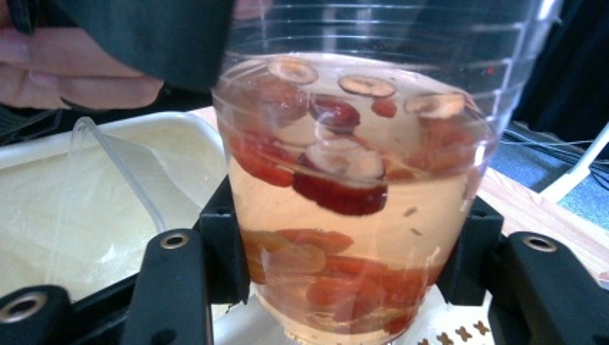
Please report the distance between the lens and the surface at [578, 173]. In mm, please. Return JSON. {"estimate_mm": 1458}
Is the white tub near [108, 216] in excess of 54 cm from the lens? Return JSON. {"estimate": false}
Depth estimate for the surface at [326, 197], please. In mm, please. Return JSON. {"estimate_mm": 64}
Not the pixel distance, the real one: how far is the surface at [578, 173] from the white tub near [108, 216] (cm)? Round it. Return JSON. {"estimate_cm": 189}
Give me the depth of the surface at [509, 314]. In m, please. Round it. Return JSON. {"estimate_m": 0.07}
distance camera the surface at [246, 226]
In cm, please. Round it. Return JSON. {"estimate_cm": 7}
